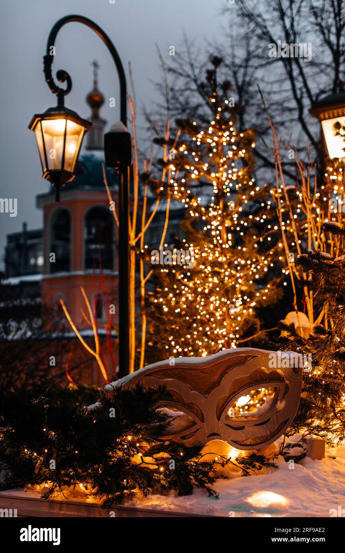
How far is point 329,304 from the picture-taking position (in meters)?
5.62

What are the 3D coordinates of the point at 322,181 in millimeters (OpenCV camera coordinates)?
(2108, -1339, 9742)

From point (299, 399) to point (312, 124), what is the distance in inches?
428

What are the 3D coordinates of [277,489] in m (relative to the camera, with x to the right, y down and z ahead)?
(0.70, 1.42, 4.61)

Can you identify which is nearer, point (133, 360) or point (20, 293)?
point (133, 360)

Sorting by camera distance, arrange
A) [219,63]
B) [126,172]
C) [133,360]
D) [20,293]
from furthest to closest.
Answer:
[20,293], [219,63], [133,360], [126,172]

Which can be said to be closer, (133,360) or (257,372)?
(257,372)

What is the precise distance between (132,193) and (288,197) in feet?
28.8

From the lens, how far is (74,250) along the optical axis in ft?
125

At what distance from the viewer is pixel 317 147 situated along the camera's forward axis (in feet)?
41.3

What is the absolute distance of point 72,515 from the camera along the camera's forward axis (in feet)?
14.3

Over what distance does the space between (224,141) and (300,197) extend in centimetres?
165

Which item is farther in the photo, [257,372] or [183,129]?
[183,129]

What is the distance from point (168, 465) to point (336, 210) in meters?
3.01

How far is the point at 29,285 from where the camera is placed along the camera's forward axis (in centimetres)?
5619

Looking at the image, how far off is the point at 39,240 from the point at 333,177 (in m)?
61.0

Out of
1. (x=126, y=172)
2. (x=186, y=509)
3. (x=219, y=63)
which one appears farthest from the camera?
(x=219, y=63)

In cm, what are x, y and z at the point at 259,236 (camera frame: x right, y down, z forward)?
(117, -54, 932)

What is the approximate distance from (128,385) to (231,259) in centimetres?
368

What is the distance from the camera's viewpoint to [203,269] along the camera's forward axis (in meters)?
8.24

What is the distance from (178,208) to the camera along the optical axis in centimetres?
4494

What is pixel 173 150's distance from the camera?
8.40 metres

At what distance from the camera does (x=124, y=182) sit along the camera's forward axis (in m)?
6.00
